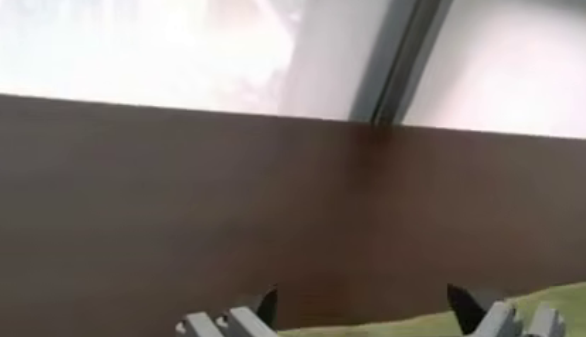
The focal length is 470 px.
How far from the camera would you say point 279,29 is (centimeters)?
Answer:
55.8 cm
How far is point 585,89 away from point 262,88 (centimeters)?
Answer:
63.4 cm
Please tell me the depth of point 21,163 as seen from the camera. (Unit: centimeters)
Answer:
30.8 cm
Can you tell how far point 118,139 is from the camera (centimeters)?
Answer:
35.1 cm
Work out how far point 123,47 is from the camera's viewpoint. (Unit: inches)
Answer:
20.3 in
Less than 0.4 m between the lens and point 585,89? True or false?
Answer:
false
